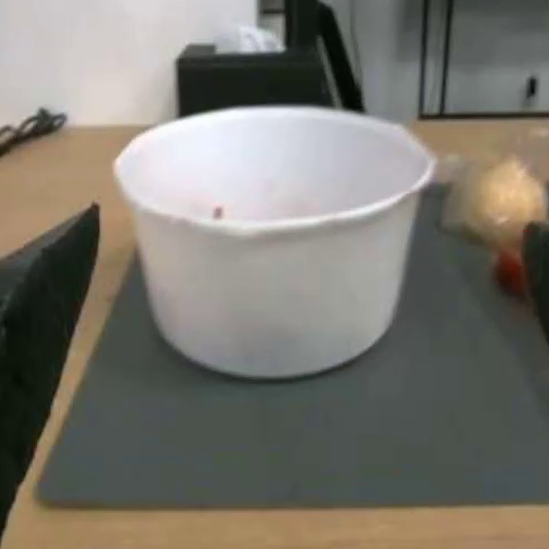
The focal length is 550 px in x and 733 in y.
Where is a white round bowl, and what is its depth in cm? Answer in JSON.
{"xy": [261, 228], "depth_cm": 30.9}
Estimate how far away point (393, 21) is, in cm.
275.9
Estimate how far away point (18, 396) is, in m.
0.093
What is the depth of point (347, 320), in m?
0.358
